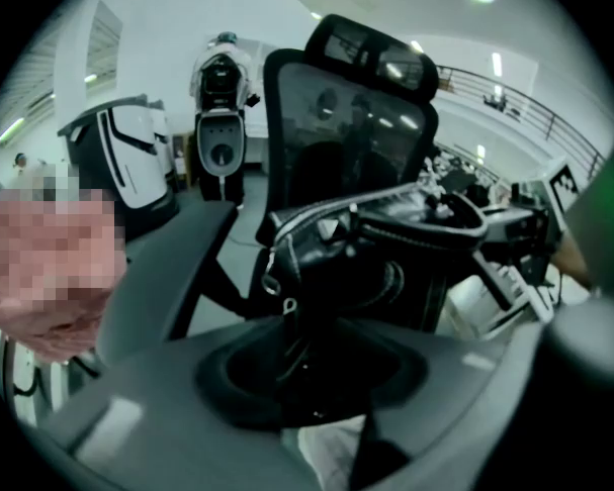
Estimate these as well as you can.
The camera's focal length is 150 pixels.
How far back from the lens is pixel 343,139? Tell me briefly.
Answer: Measured from the camera, pixel 343,139 is 32.6 cm away.
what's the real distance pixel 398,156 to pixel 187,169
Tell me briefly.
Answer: As the crow flies, pixel 398,156 to pixel 187,169 is 191.8 cm.
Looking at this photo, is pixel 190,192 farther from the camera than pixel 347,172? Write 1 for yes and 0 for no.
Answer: 1
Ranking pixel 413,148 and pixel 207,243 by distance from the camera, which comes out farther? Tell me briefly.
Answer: For pixel 413,148 versus pixel 207,243, the deeper object is pixel 413,148.
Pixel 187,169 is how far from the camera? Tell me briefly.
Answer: The camera is separated from pixel 187,169 by 131.3 cm.
